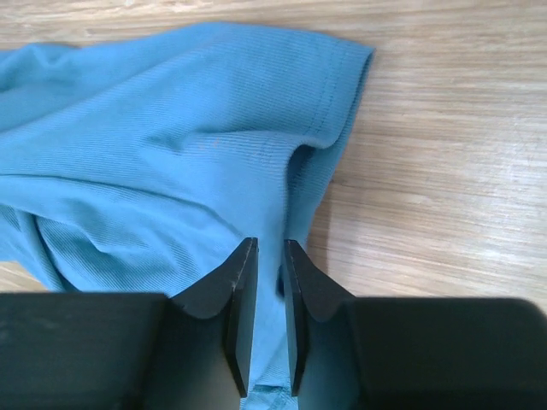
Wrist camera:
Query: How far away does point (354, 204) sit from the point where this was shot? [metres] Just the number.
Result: 0.182
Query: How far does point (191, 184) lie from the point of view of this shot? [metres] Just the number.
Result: 0.202
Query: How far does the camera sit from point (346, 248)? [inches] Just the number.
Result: 7.5
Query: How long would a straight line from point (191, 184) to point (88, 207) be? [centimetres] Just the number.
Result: 9.8
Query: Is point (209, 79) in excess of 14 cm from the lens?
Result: Yes.
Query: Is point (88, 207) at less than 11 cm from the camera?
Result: No.
